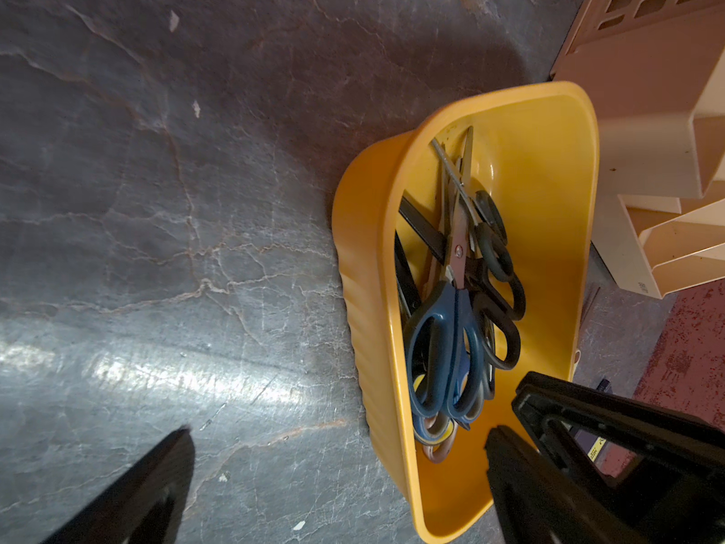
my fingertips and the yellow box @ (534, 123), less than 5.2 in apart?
no
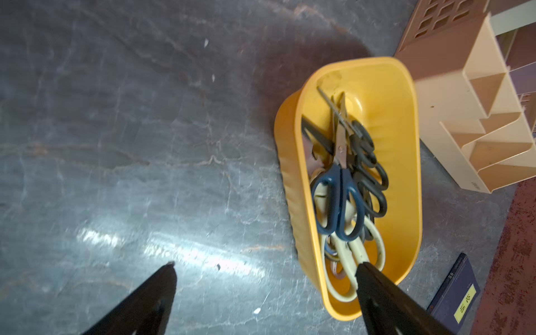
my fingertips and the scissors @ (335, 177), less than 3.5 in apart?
no
